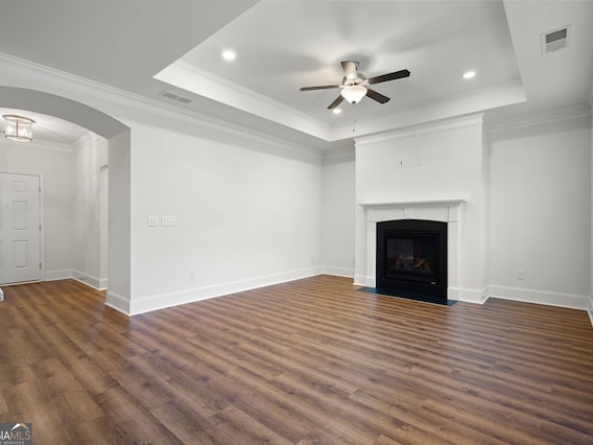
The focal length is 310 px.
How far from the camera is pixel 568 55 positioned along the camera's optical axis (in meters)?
2.93

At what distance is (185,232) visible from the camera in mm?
4556

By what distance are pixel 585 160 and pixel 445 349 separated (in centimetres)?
358

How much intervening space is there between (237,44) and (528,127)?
4328 mm

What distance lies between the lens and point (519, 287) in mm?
4668

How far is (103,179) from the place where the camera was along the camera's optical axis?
18.6 ft

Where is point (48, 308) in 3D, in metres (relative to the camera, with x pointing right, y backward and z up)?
(-3.41, -4.30, -1.18)

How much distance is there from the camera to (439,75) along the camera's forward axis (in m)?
4.00

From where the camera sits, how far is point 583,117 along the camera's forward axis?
4229mm

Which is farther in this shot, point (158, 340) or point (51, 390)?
point (158, 340)

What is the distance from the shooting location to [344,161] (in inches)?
268

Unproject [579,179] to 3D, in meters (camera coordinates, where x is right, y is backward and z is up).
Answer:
(3.92, -4.25, 0.60)

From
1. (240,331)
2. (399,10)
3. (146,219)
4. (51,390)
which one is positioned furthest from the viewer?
(146,219)

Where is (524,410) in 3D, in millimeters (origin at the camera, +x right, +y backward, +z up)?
(1431, -1930, -1175)

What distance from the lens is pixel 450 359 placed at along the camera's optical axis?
2.64 metres

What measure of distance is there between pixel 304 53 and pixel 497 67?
238 centimetres

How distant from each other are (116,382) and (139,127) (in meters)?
3.11

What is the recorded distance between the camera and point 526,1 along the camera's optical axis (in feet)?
7.33

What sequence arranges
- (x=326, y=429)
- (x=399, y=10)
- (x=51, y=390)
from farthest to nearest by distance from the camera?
(x=399, y=10) → (x=51, y=390) → (x=326, y=429)

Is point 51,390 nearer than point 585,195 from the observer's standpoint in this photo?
Yes

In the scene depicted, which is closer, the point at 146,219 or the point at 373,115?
the point at 146,219

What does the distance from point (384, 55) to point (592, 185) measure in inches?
125

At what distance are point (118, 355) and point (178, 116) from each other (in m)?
3.18
